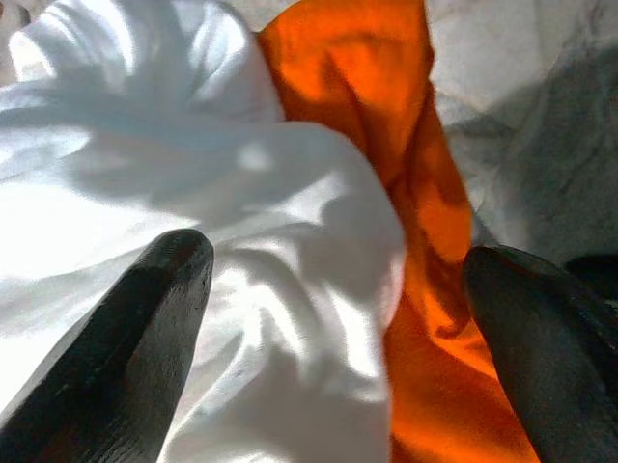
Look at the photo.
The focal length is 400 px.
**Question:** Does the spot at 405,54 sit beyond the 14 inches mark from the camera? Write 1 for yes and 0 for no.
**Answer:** 0

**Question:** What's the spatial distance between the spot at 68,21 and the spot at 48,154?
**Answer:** 3.0 inches

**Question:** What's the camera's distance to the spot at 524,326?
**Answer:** 3.0 inches

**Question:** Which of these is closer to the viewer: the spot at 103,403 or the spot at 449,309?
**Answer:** the spot at 103,403

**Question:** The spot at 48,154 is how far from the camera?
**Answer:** 4.9 inches

